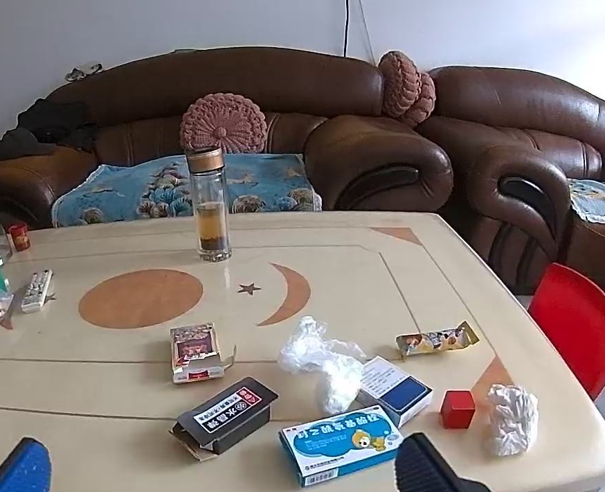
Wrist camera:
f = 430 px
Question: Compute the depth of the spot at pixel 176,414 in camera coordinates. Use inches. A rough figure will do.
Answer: 17 inches

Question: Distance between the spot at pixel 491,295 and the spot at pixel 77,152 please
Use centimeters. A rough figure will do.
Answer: 173 centimeters

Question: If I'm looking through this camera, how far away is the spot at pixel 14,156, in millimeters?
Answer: 1419 millimeters

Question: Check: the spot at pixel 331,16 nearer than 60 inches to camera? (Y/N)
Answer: N

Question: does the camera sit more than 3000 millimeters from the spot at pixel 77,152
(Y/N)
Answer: N

